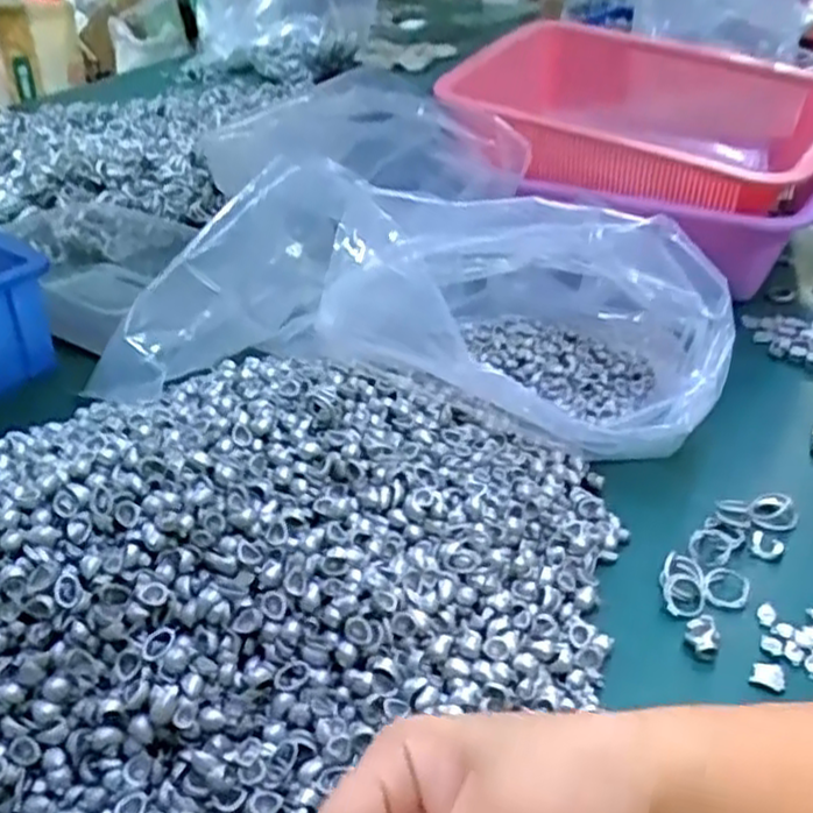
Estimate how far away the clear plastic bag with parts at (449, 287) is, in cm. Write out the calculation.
Edges: (141, 291), (732, 362)
Real span ≈ 37.8 cm
Span in the image = √((732 − 141)² + (362 − 291)²) = 595 px
Focal length ≈ 840 px
Depth = focal length × real span ÷ span in the image = 840 × 37.8 ÷ 595 = 53.4 cm
